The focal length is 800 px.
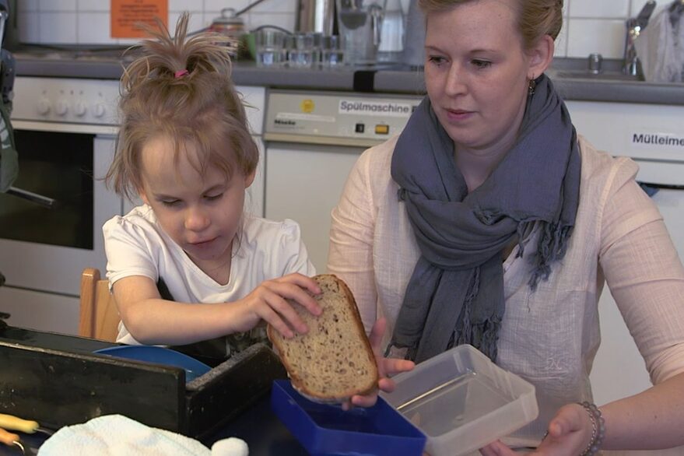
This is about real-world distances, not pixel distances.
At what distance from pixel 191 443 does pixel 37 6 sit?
283cm

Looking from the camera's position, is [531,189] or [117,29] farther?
[117,29]

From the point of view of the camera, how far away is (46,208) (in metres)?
2.56

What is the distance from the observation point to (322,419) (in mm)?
773

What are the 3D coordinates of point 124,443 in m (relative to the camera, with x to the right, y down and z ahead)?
(-0.19, 0.19, 0.70)

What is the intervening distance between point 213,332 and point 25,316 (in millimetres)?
1870

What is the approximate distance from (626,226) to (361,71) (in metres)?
1.08

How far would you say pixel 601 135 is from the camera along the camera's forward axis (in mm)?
1929

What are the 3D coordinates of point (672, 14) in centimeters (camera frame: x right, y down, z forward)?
(86, -56, 209)

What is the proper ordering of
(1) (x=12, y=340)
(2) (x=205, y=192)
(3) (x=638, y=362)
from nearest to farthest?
(1) (x=12, y=340) < (2) (x=205, y=192) < (3) (x=638, y=362)

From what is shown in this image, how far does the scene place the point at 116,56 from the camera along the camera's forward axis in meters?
2.75

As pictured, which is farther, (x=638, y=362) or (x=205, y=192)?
(x=638, y=362)

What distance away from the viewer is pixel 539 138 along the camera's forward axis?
3.96 feet

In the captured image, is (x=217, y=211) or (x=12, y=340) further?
(x=217, y=211)

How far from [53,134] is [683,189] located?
5.93 ft

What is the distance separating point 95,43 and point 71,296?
42.0 inches

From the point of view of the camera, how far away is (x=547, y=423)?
1.23 m

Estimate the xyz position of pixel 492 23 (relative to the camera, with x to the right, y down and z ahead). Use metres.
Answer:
(0.21, -0.29, 1.13)

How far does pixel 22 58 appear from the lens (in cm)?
245

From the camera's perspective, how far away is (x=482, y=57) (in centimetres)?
114

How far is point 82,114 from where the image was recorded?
2377 millimetres

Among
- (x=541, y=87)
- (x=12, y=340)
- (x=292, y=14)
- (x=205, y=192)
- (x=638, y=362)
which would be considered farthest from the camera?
(x=292, y=14)

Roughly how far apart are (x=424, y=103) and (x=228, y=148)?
15.5 inches
